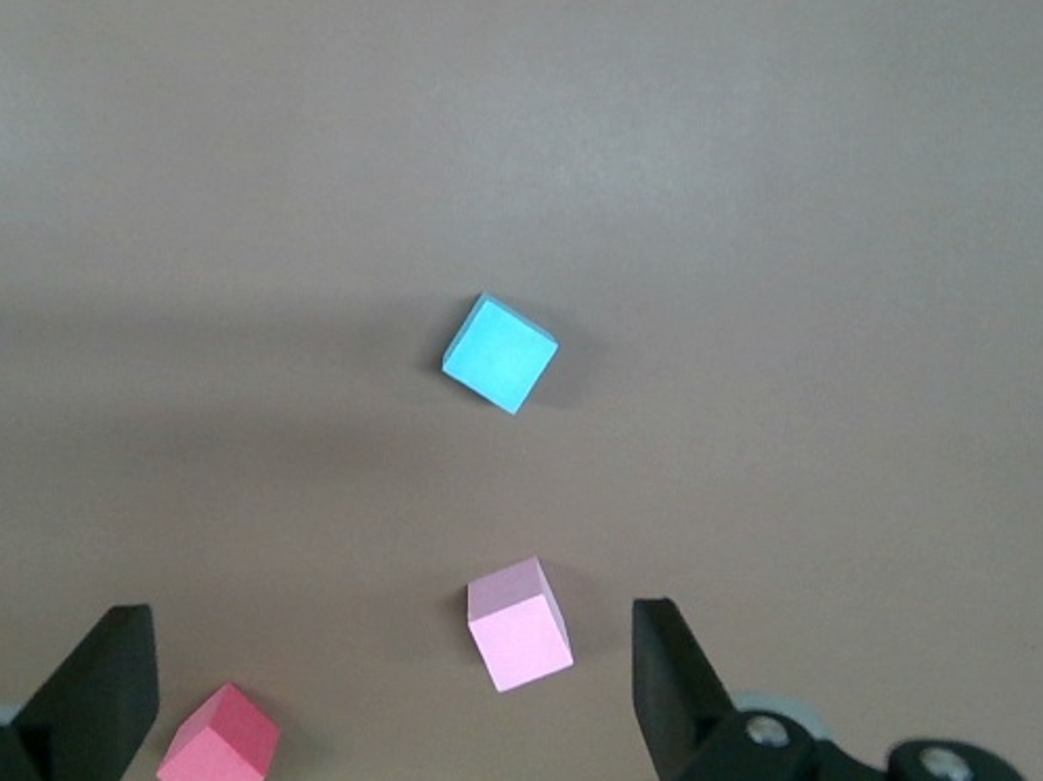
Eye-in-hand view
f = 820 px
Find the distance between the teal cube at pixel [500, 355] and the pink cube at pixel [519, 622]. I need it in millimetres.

195 millimetres

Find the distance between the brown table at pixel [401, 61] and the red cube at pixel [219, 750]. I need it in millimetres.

531 millimetres

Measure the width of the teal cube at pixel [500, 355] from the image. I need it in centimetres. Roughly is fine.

7 centimetres

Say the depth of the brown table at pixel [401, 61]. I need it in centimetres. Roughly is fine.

60 centimetres

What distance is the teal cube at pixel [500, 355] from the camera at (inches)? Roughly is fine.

22 inches

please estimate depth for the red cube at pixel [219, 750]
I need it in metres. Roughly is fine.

0.60 metres

